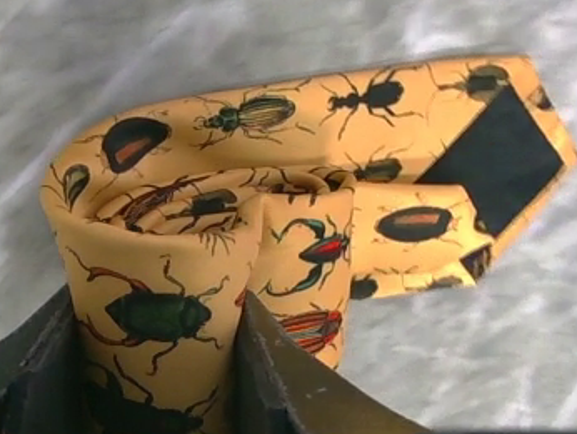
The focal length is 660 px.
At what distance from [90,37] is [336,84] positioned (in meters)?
0.07

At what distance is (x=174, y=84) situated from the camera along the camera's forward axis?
0.17 meters

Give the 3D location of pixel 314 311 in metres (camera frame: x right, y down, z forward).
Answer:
(0.006, 0.023, 0.163)

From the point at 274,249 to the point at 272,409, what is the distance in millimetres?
72

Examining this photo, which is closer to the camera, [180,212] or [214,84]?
[180,212]

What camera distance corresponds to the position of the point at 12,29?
5.60 inches

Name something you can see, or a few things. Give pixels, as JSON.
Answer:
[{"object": "mustard tie", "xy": [326, 152]}]

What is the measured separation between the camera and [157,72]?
162 millimetres

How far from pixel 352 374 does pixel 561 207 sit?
0.10m

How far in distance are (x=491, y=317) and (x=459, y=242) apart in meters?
0.06

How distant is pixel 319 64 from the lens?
0.18m

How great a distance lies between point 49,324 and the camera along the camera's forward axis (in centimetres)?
11.0

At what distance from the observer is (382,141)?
193 mm

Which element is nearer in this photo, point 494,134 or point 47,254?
point 47,254

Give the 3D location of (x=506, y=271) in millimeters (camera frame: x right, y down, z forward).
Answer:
(78, 20, 252)

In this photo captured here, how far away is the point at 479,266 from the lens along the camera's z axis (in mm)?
218

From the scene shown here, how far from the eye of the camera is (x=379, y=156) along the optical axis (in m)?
0.20
